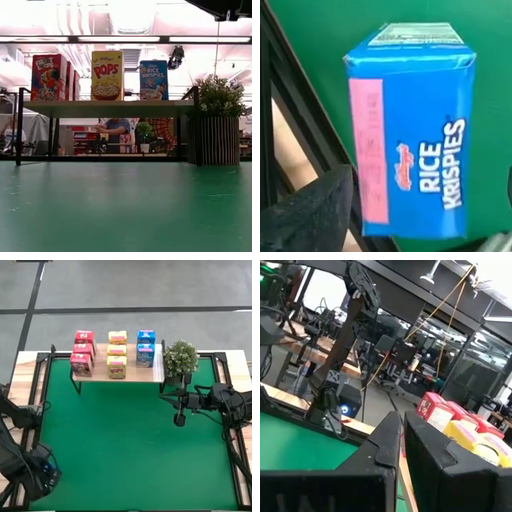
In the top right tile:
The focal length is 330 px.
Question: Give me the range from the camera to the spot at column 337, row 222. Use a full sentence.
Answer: The spot at column 337, row 222 sits 0.090 metres from the camera.

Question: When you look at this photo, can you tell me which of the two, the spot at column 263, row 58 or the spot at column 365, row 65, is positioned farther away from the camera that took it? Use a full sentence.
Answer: Between the spot at column 365, row 65 and the spot at column 263, row 58, the one that lies farther from the camera is the spot at column 263, row 58.

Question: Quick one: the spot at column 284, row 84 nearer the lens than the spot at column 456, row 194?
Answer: No

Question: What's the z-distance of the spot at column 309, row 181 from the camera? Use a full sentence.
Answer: The depth of the spot at column 309, row 181 is 0.270 metres.

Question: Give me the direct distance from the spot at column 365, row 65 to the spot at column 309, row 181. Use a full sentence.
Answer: The Euclidean distance from the spot at column 365, row 65 to the spot at column 309, row 181 measures 0.179 metres.

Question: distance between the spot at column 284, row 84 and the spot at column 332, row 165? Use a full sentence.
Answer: distance from the spot at column 284, row 84 to the spot at column 332, row 165 is roughly 0.072 metres

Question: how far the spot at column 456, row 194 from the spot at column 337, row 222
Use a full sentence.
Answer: Taking depth into account, the spot at column 456, row 194 and the spot at column 337, row 222 are 0.057 metres apart.

